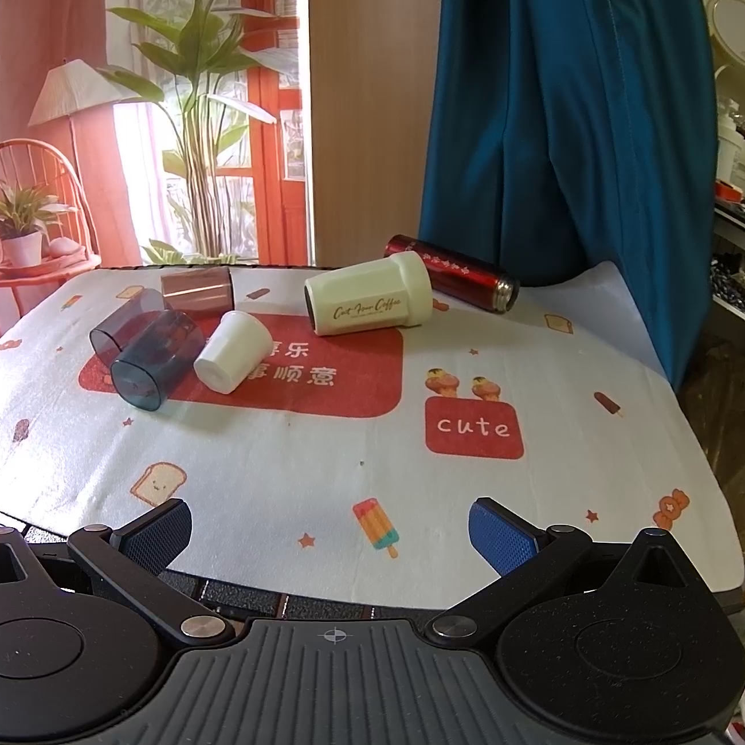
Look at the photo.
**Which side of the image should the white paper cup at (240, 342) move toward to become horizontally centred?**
right

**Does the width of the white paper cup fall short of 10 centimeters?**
yep

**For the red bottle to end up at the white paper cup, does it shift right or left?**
left

